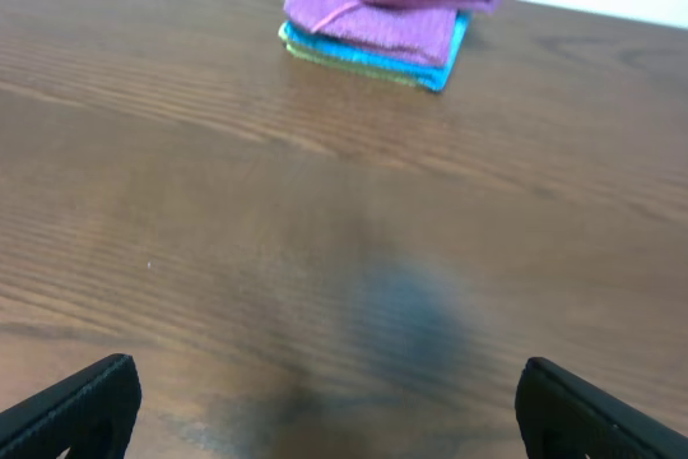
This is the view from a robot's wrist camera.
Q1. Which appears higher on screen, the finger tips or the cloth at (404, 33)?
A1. the cloth at (404, 33)

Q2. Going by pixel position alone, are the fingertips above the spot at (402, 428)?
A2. yes

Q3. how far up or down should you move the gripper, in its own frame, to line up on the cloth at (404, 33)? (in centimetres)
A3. up: 6.8

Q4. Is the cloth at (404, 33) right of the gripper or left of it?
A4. right

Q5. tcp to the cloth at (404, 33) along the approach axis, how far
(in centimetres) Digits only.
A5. 32.4

